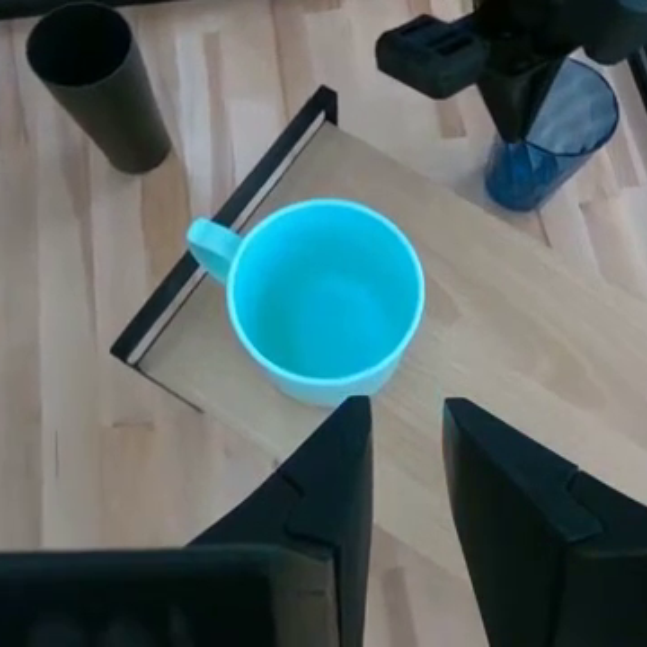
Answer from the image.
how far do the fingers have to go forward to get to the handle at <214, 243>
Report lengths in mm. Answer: ~174 mm.
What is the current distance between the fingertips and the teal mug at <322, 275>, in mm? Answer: ~223 mm.
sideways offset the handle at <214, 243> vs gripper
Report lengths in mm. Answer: Left 81 mm.
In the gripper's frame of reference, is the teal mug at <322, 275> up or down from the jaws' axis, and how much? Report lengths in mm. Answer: Down 34 mm.
